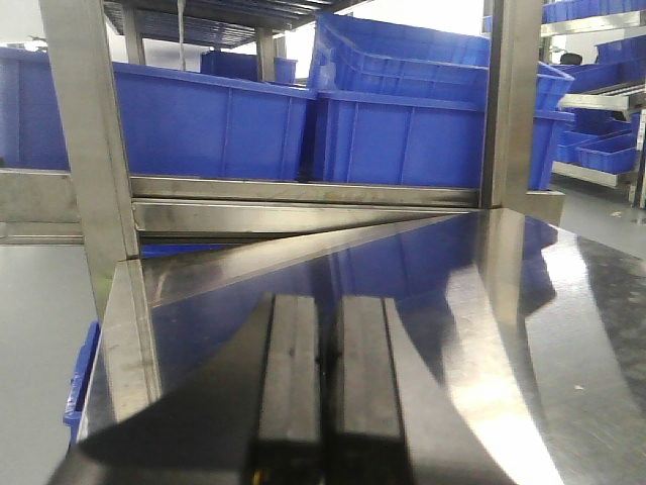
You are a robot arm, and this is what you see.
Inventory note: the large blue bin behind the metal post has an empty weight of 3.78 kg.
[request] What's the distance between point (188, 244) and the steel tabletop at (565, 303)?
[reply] About 45.4 cm
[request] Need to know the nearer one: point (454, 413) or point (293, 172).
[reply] Point (454, 413)
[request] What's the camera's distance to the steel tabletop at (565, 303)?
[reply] About 48.2 cm
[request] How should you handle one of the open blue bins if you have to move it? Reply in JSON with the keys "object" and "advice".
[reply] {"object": "blue bin", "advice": "Grip it firmly by the rim, keep it level, and check whether it is loaded before lifting."}
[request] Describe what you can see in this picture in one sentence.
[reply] A dark gripper points out over a shiny metal surface, with large blue bins on a metal-framed rack behind it and more blue bins on shelves to the right.
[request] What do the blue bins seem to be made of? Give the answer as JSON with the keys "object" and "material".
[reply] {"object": "blue bins", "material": "plastic"}
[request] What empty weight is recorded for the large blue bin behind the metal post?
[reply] 3.78 kg
